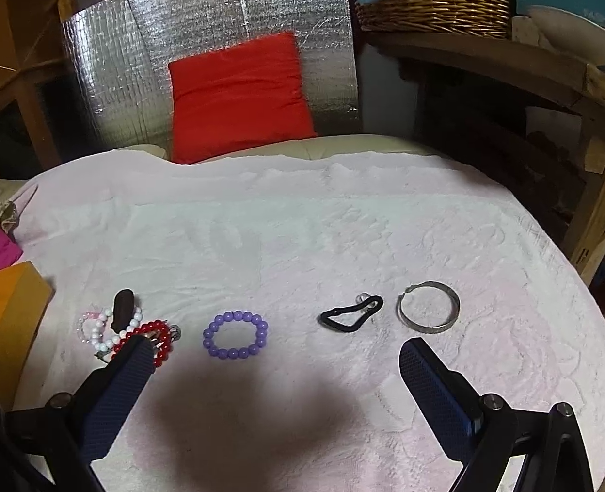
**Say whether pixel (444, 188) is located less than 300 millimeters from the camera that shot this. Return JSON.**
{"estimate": false}

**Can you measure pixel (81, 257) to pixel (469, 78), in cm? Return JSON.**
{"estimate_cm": 105.0}

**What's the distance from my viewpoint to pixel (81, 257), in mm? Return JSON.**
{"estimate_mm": 391}

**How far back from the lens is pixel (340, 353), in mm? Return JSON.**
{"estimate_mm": 243}

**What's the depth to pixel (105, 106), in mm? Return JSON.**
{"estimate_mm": 831}

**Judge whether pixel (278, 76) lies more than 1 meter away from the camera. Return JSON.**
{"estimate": false}

